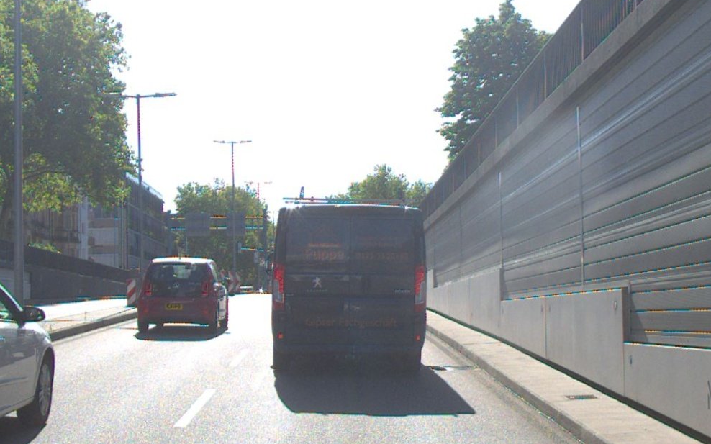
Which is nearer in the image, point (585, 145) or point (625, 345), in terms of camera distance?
point (625, 345)

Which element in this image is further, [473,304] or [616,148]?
[473,304]

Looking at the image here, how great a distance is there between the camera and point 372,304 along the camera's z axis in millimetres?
14543

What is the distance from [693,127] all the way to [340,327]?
21.0 feet

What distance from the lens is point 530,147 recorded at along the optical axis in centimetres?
1660

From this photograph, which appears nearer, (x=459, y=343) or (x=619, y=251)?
(x=619, y=251)

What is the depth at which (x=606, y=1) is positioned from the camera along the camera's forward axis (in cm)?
1314

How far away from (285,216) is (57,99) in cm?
5409

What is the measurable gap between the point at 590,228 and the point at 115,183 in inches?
2751

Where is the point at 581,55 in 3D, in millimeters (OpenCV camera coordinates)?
(2761, -1946, 14278)

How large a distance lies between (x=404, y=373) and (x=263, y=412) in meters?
4.48

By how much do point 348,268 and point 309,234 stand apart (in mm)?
636

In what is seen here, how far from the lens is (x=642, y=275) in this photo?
35.5ft

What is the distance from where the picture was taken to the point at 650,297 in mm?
10485

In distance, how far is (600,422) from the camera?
9.94 meters

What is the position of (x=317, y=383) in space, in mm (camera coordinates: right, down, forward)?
(-470, 1904, 14349)

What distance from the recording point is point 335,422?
36.1 feet

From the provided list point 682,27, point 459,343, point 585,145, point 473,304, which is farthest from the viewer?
point 473,304

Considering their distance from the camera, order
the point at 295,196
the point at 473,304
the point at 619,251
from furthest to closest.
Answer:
the point at 473,304
the point at 295,196
the point at 619,251

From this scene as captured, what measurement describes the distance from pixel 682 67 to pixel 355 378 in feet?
22.1

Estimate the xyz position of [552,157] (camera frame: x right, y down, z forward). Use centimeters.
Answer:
(255, -79, 1508)

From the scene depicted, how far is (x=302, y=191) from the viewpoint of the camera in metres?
15.0

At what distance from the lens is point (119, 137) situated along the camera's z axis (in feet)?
258
